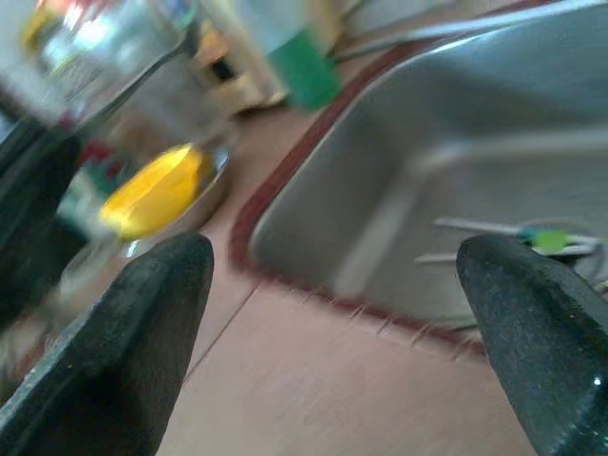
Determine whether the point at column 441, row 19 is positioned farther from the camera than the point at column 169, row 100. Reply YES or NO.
NO.
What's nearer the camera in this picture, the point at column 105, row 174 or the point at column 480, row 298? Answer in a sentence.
In the depth comparison of the point at column 105, row 174 and the point at column 480, row 298, the closer one is the point at column 480, row 298.
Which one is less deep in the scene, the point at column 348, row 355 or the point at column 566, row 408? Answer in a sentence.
Of the point at column 566, row 408 and the point at column 348, row 355, the one nearer the lens is the point at column 566, row 408.
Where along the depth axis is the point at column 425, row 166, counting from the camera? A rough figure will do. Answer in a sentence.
The distance between the camera and the point at column 425, row 166 comes out to 47 centimetres.
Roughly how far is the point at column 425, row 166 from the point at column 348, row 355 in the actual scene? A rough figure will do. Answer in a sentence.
The vector from the point at column 425, row 166 to the point at column 348, row 355 has a length of 34 centimetres.
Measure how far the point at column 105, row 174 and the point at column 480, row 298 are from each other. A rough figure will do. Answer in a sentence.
The point at column 105, row 174 and the point at column 480, row 298 are 52 centimetres apart.
